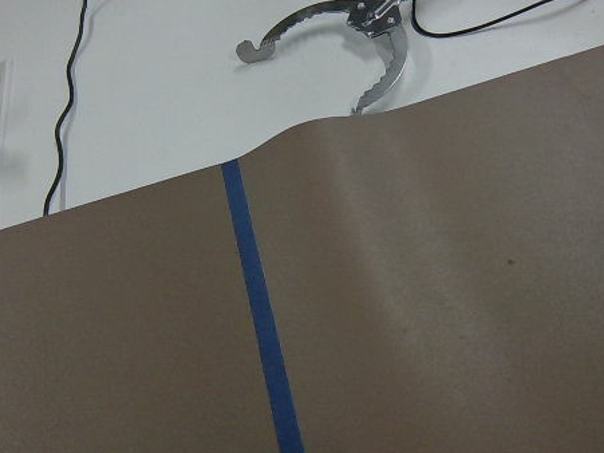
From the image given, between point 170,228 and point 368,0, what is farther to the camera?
point 368,0

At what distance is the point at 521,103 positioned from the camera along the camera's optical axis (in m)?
0.343

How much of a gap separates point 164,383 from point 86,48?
43.4 centimetres

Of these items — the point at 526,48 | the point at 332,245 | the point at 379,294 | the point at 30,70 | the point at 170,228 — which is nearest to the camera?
the point at 379,294

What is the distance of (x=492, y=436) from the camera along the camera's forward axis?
0.823 feet

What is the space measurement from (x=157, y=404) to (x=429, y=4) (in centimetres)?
43.7

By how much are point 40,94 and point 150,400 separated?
40.4cm

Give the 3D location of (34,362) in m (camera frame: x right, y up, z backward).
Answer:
(-0.130, -0.066, -0.316)

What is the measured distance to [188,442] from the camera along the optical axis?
0.910 ft

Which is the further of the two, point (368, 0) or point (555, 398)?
point (368, 0)

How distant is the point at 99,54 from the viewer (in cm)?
61.3

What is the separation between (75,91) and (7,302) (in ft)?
0.995

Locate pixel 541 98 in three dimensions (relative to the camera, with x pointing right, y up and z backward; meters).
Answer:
(0.136, 0.072, -0.342)

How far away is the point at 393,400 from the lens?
268mm

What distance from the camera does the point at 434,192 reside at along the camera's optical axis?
32.2 centimetres

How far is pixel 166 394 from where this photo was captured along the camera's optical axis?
29.2 centimetres

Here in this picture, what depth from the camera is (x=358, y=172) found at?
339 millimetres

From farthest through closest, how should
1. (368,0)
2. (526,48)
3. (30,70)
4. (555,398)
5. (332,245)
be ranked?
1. (30,70)
2. (368,0)
3. (526,48)
4. (332,245)
5. (555,398)

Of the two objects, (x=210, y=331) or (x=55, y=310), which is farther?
(x=55, y=310)

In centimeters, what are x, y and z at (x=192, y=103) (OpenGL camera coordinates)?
(-9.5, 10.7, -55.1)

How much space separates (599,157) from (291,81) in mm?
297

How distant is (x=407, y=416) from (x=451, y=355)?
3.3 cm

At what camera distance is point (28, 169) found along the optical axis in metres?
0.544
